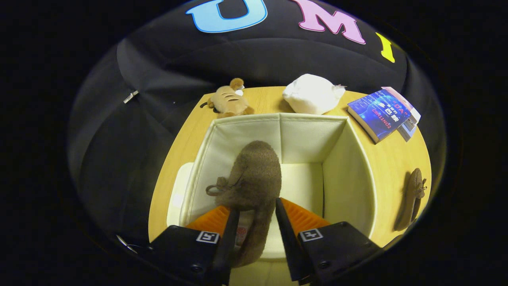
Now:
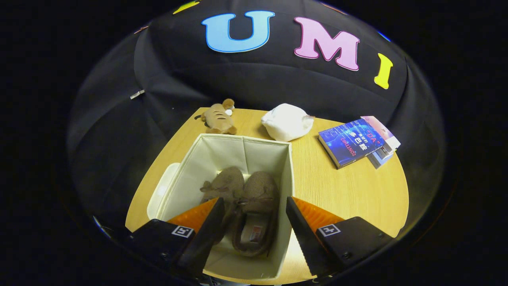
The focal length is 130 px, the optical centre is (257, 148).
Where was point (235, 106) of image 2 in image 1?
[245, 86]
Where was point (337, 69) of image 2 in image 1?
[345, 42]
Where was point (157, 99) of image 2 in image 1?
[154, 97]
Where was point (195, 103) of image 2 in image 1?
[198, 91]
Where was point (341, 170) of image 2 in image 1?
[379, 144]
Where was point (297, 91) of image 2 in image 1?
[310, 63]
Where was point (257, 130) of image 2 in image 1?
[278, 107]
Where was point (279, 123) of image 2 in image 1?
[306, 96]
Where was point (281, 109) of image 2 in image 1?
[304, 79]
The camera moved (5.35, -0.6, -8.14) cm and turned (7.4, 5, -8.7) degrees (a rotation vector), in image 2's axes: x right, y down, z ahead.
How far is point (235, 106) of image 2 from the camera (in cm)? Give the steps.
Same point in image 1: (245, 86)
Lens distortion: too large to triangulate
Depth by eye: about 70.6 cm
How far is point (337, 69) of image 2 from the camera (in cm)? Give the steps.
Same point in image 1: (345, 42)
Lens distortion: too large to triangulate
Depth by eye: about 42.5 cm
